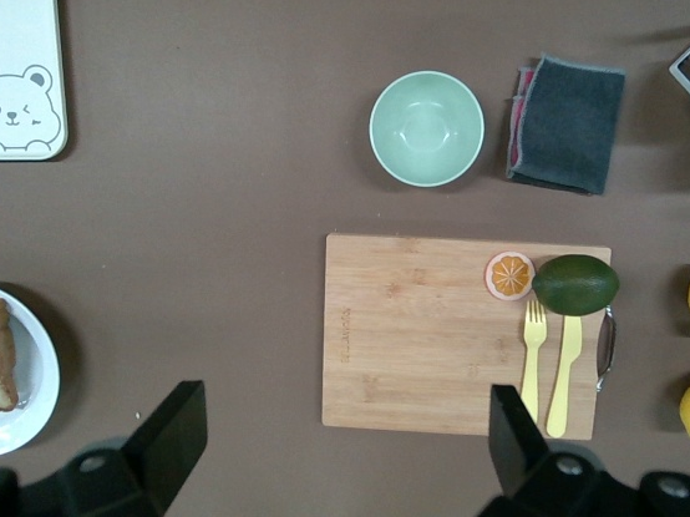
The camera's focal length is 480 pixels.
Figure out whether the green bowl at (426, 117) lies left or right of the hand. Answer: right
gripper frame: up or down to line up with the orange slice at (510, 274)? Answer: down
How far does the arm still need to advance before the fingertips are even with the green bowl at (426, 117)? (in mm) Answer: 399 millimeters
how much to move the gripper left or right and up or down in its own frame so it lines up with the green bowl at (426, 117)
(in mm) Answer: right by 62 millimeters, up by 130 millimeters
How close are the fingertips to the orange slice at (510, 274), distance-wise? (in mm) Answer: 422 millimeters
